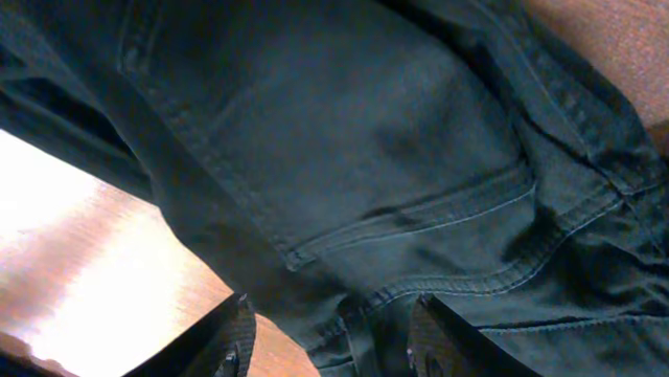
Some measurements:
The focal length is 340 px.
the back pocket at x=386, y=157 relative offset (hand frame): Right 1.3 inches, up 0.1 inches, forward 4.9 inches
